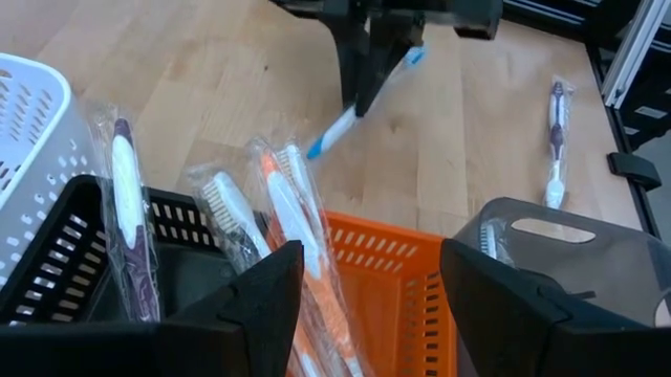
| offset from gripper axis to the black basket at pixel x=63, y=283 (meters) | left 0.160, then down 0.054 |
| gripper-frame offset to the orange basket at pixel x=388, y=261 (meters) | right 0.024, then down 0.068, then forward 0.105 |
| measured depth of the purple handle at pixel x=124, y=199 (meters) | 0.175 |
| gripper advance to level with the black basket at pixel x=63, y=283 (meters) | 0.058 |
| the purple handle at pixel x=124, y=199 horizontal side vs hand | left |
